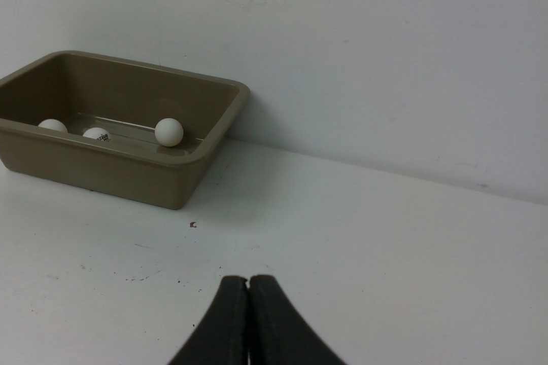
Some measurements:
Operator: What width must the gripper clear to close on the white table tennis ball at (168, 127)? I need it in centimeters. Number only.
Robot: 3.9
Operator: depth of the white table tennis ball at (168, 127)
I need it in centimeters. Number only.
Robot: 63.8
